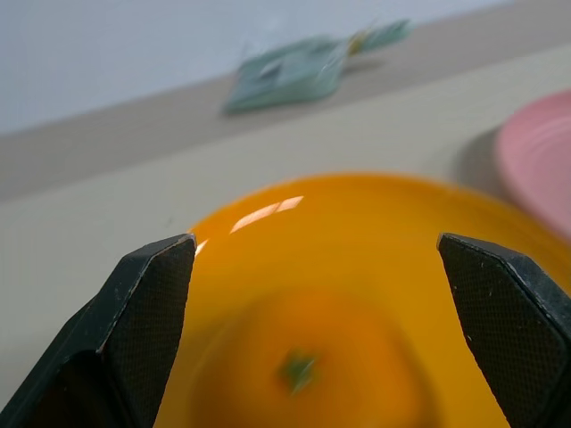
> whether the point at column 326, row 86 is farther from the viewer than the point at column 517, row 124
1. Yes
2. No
1. Yes
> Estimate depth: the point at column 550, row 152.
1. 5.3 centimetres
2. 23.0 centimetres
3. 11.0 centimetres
2. 23.0 centimetres
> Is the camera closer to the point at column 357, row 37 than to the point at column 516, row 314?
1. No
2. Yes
1. No
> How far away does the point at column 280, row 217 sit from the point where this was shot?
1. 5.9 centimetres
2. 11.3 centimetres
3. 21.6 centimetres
3. 21.6 centimetres
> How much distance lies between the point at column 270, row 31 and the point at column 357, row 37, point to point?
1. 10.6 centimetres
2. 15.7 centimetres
2. 15.7 centimetres
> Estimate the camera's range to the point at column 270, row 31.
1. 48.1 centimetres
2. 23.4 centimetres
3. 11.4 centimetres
1. 48.1 centimetres
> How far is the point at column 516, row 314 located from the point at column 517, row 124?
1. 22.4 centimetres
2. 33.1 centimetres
1. 22.4 centimetres
